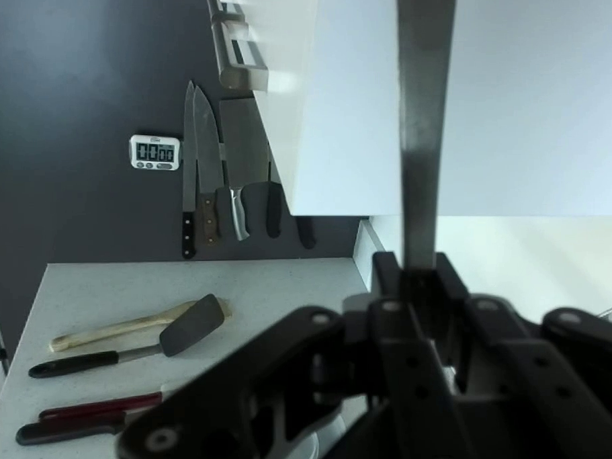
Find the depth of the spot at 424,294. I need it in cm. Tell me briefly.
The camera is separated from the spot at 424,294 by 15.3 cm.
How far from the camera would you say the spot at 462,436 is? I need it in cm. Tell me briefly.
The camera sees the spot at 462,436 at a depth of 7.5 cm.
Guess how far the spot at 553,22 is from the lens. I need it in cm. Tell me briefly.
The spot at 553,22 sits 25.1 cm from the camera.
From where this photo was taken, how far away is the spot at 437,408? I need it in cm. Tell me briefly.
The camera is separated from the spot at 437,408 by 8.3 cm.
